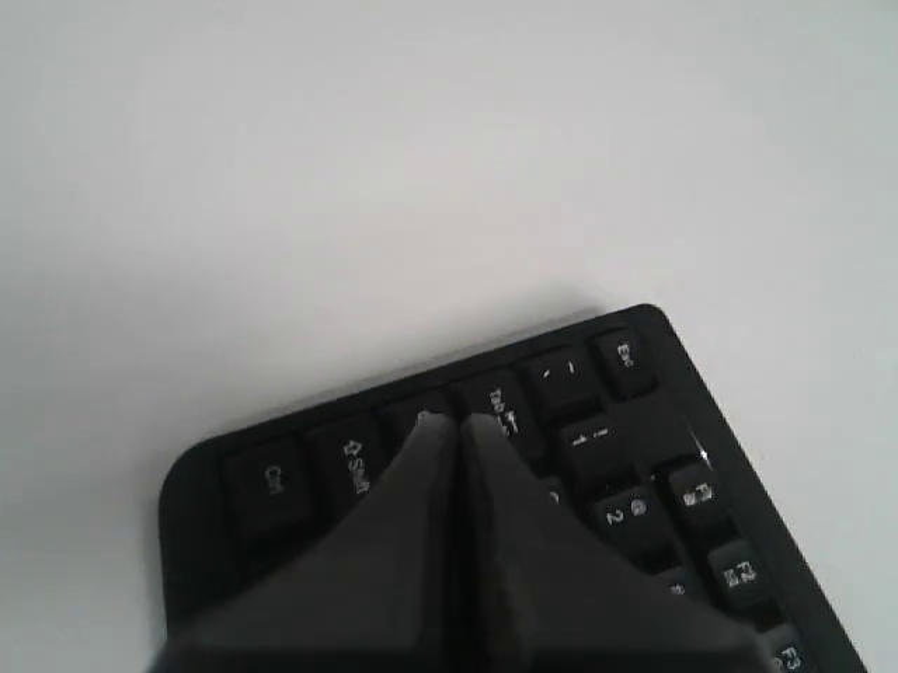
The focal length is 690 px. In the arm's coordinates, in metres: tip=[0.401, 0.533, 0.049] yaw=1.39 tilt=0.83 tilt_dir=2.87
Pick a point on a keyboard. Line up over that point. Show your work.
Keyboard: at (618, 478)
Going straight down, the gripper lands at: (424, 551)
Offset right in the picture ≈ 0.046 m
Offset up in the picture ≈ 0.016 m
Picture right, in the arm's axes = (cos(yaw), sin(yaw)) = (cos(1.39), sin(1.39)) = (0.180, 0.984)
Picture up, in the arm's axes = (-sin(yaw), cos(yaw)) = (-0.984, 0.180)
Move = offset right * picture right + offset up * picture up = 0.046 * (0.180, 0.984) + 0.016 * (-0.984, 0.180) = (-0.007, 0.048) m
Goal = tip + move = (0.401, 0.533) + (-0.007, 0.048) = (0.394, 0.581) m
Distance to move = sqrt((-0.007)^2 + 0.048^2) = 0.049 m
Lined up already (within 0.02 m)? 0.049 >= 0.02, so no
